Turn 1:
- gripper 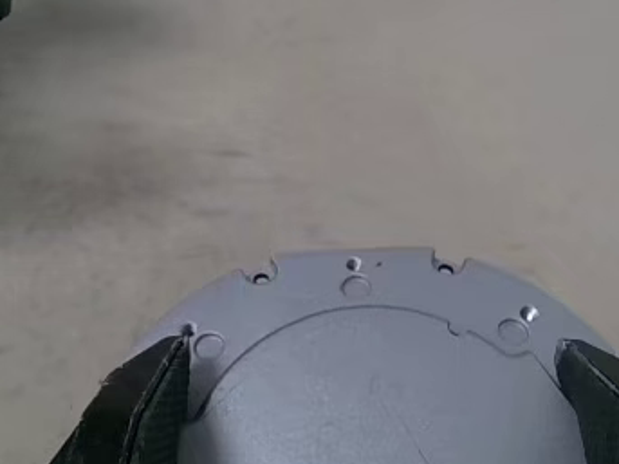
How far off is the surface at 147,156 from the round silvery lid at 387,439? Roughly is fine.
8 cm
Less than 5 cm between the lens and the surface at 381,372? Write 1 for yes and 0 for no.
0
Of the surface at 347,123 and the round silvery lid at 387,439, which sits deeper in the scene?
the surface at 347,123
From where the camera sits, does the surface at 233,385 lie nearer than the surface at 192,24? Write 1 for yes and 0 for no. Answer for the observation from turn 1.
1
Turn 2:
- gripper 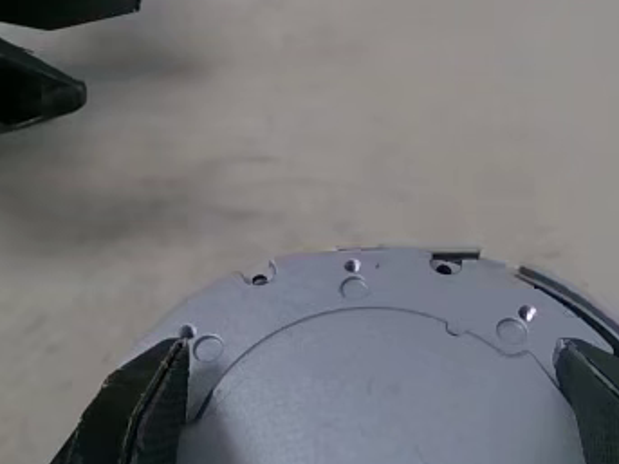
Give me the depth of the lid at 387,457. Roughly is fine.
10 cm
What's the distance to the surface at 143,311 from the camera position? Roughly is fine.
15 cm
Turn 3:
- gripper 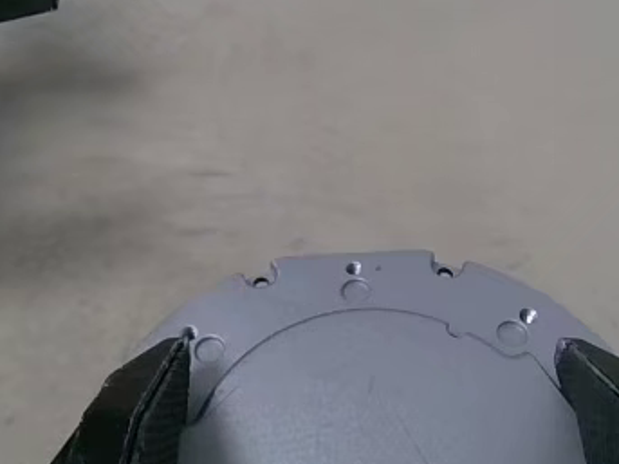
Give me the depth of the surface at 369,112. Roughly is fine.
18 cm
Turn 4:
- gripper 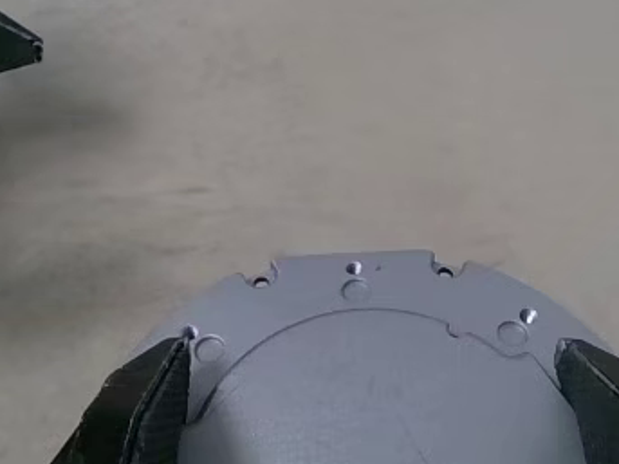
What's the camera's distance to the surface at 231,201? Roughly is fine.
17 cm
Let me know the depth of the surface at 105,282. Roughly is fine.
15 cm
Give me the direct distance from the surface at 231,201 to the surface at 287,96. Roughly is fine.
4 cm
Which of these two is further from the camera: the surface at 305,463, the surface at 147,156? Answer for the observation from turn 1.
the surface at 147,156
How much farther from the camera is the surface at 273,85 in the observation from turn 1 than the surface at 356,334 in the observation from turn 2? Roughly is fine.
6 cm
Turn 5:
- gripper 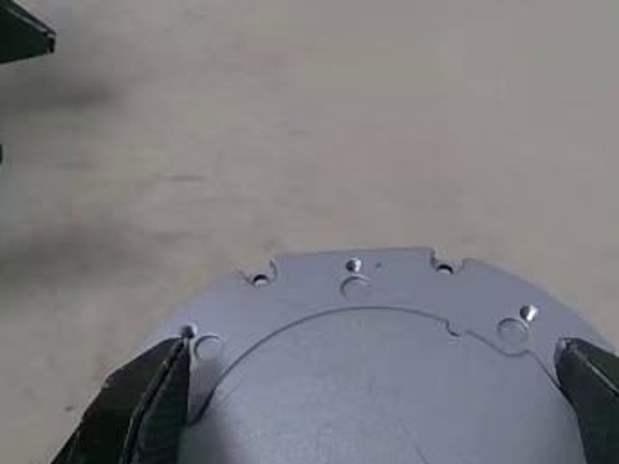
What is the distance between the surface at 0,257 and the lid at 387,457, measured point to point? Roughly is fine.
11 cm
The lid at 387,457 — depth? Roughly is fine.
9 cm
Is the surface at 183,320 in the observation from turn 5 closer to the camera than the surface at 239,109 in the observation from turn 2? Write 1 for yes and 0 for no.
1
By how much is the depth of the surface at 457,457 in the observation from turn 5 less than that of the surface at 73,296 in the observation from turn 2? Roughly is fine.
6 cm
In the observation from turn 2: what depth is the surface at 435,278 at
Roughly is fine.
12 cm
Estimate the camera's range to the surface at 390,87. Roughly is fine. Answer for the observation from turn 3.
18 cm
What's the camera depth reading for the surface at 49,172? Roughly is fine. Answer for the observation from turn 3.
17 cm
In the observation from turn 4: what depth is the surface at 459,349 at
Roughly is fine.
10 cm
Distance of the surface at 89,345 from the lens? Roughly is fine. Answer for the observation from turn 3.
14 cm
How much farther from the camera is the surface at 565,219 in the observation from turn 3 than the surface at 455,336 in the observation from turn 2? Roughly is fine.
4 cm
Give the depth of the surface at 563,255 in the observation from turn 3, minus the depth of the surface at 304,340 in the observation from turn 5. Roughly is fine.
4 cm
